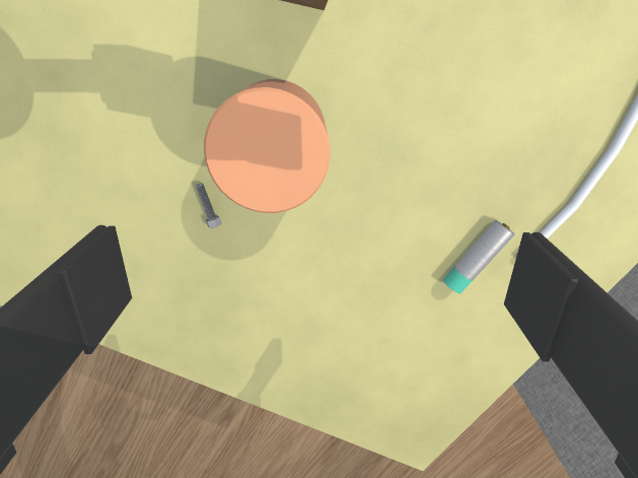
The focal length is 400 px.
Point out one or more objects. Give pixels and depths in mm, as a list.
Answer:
- cylinder [268, 146]: 175 mm
- bolt [208, 208]: 237 mm
- battery [478, 256]: 247 mm

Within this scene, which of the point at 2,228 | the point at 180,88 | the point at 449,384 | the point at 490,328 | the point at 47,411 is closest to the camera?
the point at 180,88

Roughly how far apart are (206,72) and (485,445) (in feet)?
5.590

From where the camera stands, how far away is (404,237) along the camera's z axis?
0.836ft

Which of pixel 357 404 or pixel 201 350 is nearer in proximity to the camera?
pixel 201 350

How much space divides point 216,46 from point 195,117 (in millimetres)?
38

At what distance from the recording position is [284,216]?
24.7 centimetres

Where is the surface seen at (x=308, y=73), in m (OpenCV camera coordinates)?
(-0.005, -0.087, 0.213)

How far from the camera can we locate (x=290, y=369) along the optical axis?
29.9 centimetres

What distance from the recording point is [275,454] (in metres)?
1.506

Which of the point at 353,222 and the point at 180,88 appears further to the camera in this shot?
the point at 353,222

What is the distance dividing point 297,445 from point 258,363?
53.90 inches

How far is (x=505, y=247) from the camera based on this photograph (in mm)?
259

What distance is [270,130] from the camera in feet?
0.563

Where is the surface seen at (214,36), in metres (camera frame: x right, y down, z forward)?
(-0.053, -0.103, 0.204)

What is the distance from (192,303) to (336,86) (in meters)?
0.168

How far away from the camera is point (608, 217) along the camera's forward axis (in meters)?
0.252

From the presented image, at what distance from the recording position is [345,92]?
21.7 centimetres
